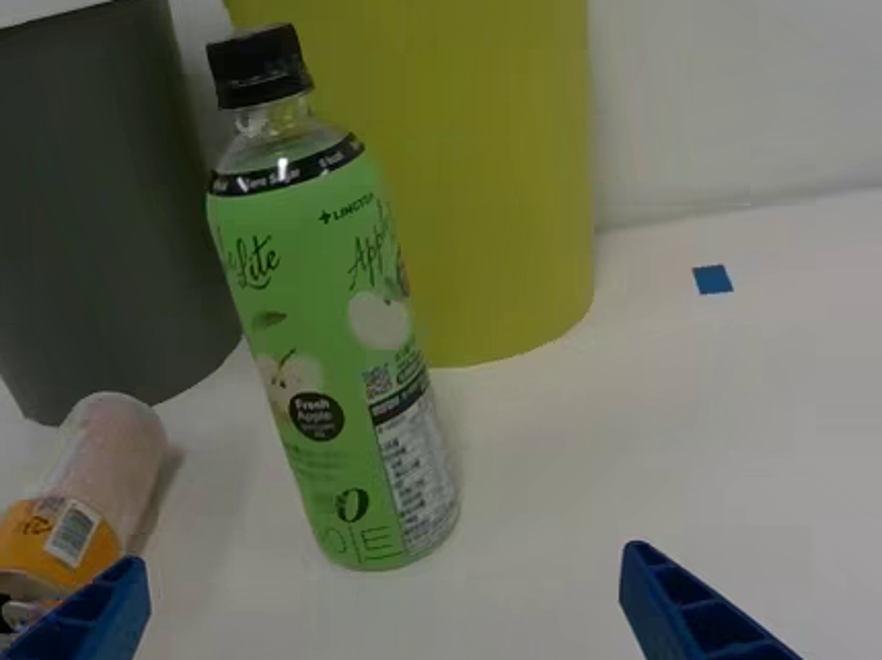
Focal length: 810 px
How much jaw opening does the green bottle seen at 325,336 require, in inches? A rough figure will do. Answer: 2 inches.
How much does the green bottle seen at 325,336 measure along its longest side, in inches? A rough figure will do. Answer: 8 inches.
i need the depth for the light green bin seen at 434,124
Measure in inches. A rough figure will do. Answer: 15 inches.
the depth at the green bottle seen at 325,336, in inches? A rough figure will do. Answer: 11 inches.
In this picture, how far from the camera is the gray bin seen at 58,204, in inches? A rough figure will do. Answer: 17 inches.
